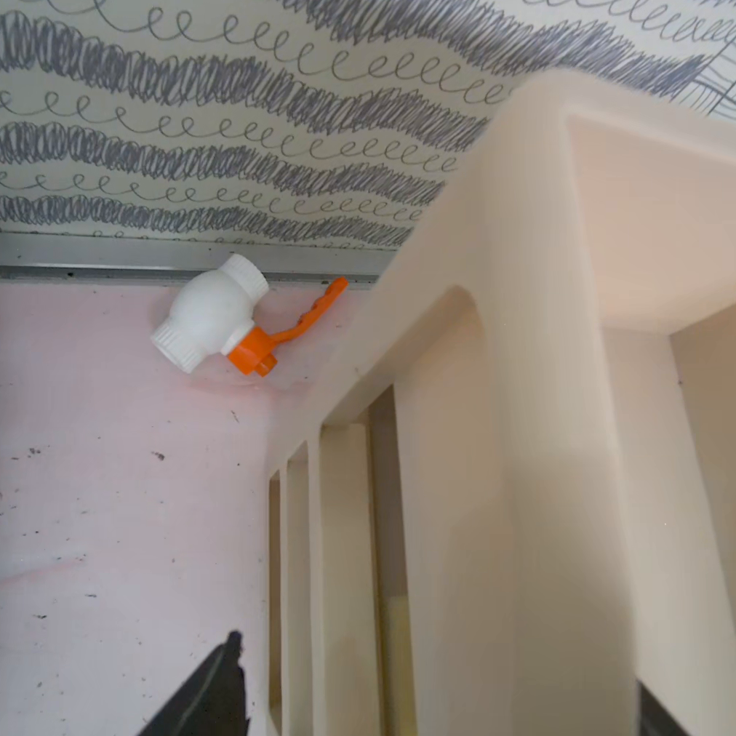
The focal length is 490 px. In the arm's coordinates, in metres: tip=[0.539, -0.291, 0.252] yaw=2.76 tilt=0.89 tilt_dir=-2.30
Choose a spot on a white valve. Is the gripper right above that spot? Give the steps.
White valve: at (213, 310)
Where the gripper would land: (334, 639)
Gap right in the image ≈ -0.049 m
Gap up in the image ≈ 0.158 m
Image right, in the arm's axes = (cos(yaw), sin(yaw)) = (cos(2.76), sin(2.76)) = (-0.928, 0.372)
Image up, in the arm's axes = (-sin(yaw), cos(yaw)) = (-0.372, -0.928)
Move = gap right × image right + gap up × image up = -0.049 × (-0.928, 0.372) + 0.158 × (-0.372, -0.928) = (-0.013, -0.165) m
New position = tip + move = (0.539, -0.291) + (-0.013, -0.165) = (0.526, -0.456) m
Distance to move = √((-0.013)² + (-0.165)²) = 0.166 m
Lined up (within 0.02 m)? 0.166 ≥ 0.02, so no
